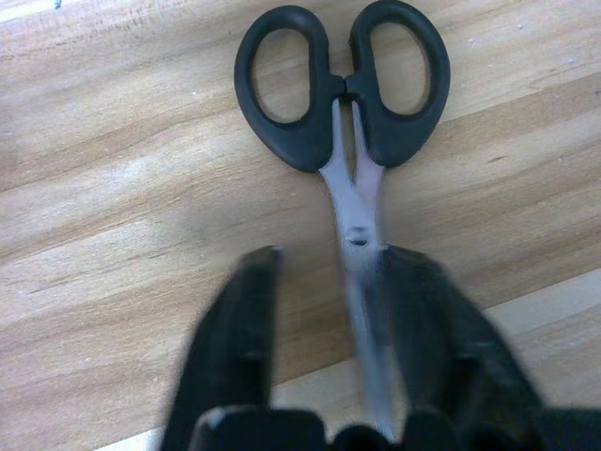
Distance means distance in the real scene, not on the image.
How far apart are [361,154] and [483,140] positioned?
1.68 inches

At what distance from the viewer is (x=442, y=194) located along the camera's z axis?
4.71 inches

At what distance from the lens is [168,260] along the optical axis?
4.61 inches

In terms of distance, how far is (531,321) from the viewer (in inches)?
4.62

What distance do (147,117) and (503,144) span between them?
11.8cm

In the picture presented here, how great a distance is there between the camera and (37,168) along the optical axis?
11.9 centimetres

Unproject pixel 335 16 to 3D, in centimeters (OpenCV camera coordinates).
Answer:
(1.2, -7.0, 12.3)

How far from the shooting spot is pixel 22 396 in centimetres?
11.3

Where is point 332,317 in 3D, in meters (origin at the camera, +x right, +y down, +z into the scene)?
(0.010, 0.028, 0.114)

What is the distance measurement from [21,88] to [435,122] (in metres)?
0.136

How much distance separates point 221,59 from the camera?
12.2 centimetres

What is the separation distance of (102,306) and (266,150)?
0.072 metres

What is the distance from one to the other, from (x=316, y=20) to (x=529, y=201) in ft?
0.296

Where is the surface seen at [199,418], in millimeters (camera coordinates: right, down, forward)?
(-18, 33, 63)

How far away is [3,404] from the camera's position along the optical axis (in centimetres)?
11.3

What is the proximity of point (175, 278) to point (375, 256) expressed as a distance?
0.205 ft

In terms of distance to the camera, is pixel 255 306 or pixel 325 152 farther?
pixel 325 152

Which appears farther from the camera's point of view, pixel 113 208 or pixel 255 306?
pixel 113 208

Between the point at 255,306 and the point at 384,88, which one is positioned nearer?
the point at 255,306

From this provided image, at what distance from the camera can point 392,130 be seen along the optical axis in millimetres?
113

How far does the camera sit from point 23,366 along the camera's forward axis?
114 mm
